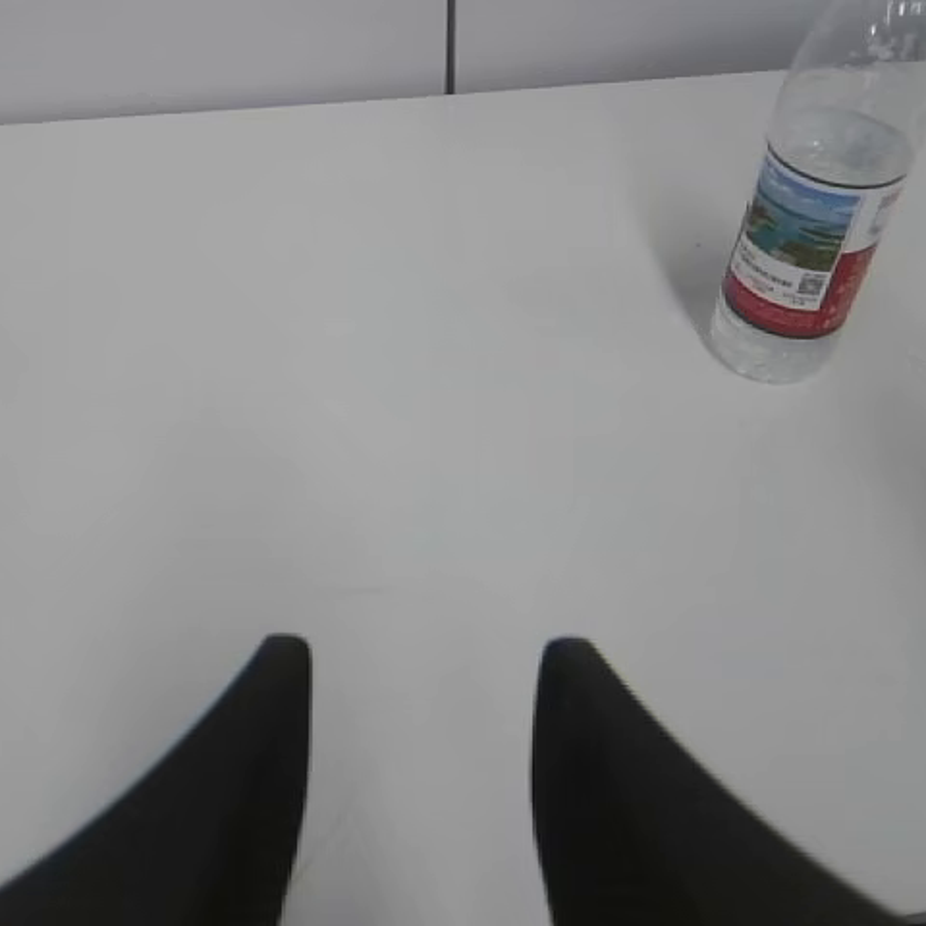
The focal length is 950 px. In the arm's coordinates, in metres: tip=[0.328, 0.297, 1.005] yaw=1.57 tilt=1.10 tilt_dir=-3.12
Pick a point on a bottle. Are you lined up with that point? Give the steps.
Bottle: at (809, 215)
Going straight down, the gripper lands: below the picture
Error right in the picture ~ 0.160 m
Error up in the picture ~ 0.289 m
Picture right, in the arm's axes = (cos(yaw), sin(yaw)) = (cos(1.57), sin(1.57)) = (0.001, 1.000)
Picture up, in the arm's axes = (-sin(yaw), cos(yaw)) = (-1.000, 0.001)
Move = error right * picture right + error up * picture up = 0.160 * (0.001, 1.000) + 0.289 * (-1.000, 0.001) = (-0.289, 0.160) m
Goal = tip + move = (0.328, 0.297) + (-0.289, 0.160) = (0.039, 0.457) m
Distance to move = sqrt((-0.289)**2 + 0.160**2) = 0.330 m
Lined up (within 0.02 m)? 0.330 >= 0.02, so no
